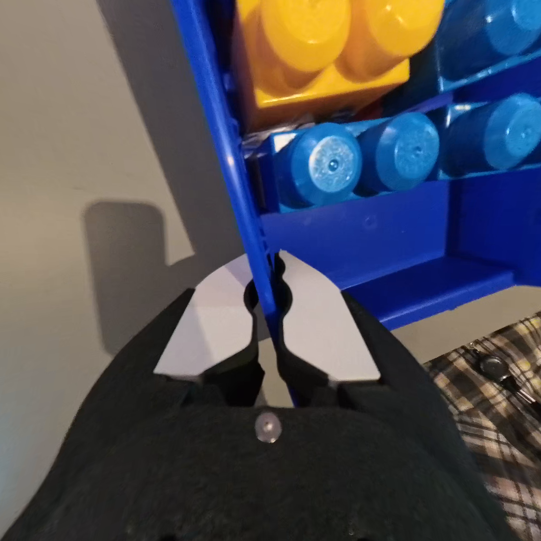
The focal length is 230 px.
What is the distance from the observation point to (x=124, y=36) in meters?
0.127

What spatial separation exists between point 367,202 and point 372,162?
3.66 inches

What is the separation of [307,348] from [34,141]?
0.192 meters

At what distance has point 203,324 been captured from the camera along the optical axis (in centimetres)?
7.9

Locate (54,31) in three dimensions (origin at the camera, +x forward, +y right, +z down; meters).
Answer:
(0.121, -0.115, -0.128)

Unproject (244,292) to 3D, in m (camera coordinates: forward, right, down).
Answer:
(0.093, -0.011, 0.009)

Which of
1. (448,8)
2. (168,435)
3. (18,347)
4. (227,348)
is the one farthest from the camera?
(18,347)

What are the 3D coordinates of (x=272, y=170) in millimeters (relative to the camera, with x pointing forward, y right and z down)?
(100, 1, -44)

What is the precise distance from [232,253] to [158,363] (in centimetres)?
12.2

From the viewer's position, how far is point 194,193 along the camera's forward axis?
161 mm

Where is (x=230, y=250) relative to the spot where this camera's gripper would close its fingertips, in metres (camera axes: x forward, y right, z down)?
(0.037, -0.031, -0.006)

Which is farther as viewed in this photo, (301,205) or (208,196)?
(208,196)

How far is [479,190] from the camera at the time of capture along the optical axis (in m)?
0.180

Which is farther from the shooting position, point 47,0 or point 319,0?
point 47,0

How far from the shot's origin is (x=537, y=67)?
134mm

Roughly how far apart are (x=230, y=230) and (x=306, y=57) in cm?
11.8

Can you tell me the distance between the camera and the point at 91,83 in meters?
0.131

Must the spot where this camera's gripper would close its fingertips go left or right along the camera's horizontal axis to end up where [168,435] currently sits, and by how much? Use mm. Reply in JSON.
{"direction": "left", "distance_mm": 21}

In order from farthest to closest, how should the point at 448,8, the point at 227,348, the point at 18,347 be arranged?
the point at 18,347, the point at 448,8, the point at 227,348

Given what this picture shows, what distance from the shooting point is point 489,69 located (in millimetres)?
101

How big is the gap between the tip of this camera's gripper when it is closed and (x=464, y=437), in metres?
0.371

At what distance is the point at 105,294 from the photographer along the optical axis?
0.562 ft

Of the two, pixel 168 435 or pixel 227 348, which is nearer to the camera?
pixel 168 435

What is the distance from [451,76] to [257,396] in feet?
0.894

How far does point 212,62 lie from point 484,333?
376mm

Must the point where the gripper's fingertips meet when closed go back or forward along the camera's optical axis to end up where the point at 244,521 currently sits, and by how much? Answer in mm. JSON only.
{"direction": "back", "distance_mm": 106}

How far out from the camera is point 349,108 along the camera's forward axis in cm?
11.4
